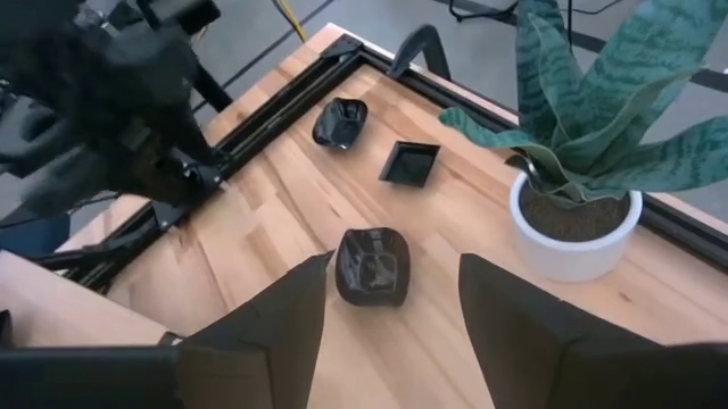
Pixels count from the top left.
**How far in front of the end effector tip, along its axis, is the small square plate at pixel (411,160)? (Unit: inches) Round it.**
The fingertips would come level with the small square plate at pixel (411,160) after a forward move of 14 in.

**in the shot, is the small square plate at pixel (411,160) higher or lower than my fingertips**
In the shot, the small square plate at pixel (411,160) appears higher than the fingertips.

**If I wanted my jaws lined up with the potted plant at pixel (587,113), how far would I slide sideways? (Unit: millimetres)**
I need to move sideways to line up with the potted plant at pixel (587,113), and the move is 140 mm right.

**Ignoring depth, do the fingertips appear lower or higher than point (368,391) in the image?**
In the image, the fingertips appear higher than point (368,391).

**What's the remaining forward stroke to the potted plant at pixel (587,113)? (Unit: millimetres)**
The approach-axis offset between the TCP and the potted plant at pixel (587,113) is 155 mm.

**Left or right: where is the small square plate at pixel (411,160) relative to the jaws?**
Relative to the end effector, the small square plate at pixel (411,160) falls on the right.

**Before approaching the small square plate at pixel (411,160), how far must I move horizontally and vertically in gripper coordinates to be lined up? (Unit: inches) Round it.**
To line the gripper up with the small square plate at pixel (411,160) in its own frame, it should move 2 in right and 2 in down.

